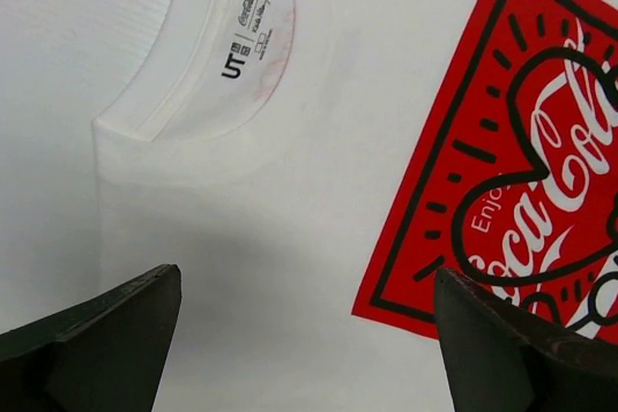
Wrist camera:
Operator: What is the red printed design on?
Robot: A white T-shirt
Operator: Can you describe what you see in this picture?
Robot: A white T-shirt with a red Coca-Cola print and black line art lies flat beneath two dark gripper fingers.
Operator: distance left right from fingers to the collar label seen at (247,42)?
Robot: 37 mm left or so.
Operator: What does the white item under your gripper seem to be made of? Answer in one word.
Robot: Fabric
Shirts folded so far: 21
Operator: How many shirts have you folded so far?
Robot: You have folded 21 shirts so far.
